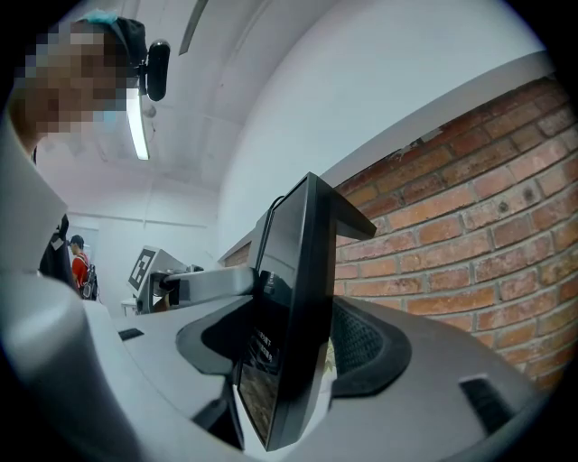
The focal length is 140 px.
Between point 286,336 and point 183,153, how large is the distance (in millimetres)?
3067

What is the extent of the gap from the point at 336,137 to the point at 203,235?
9.398 ft

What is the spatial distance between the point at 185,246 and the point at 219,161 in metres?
1.753

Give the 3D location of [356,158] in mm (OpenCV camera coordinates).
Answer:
(179, -194, 322)

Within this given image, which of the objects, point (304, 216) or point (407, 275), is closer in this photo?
point (304, 216)

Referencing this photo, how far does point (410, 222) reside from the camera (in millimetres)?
291

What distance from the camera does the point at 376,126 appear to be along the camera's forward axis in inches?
9.55

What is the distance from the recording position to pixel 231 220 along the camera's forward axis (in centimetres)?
138.7

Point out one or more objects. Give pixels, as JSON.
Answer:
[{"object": "ceiling strip light", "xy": [137, 122]}]

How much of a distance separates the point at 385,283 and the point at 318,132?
20.68 inches

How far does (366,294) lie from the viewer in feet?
1.212

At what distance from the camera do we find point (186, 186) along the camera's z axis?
2.517m

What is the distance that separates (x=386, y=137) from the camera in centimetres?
24.8

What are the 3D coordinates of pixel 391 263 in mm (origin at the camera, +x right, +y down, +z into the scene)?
(282, 91, 323)

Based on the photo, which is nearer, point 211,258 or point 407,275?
point 407,275

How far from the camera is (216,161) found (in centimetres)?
228.5

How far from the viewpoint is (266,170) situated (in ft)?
2.396

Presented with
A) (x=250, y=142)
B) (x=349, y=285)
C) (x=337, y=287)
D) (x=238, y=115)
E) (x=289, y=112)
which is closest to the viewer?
(x=349, y=285)
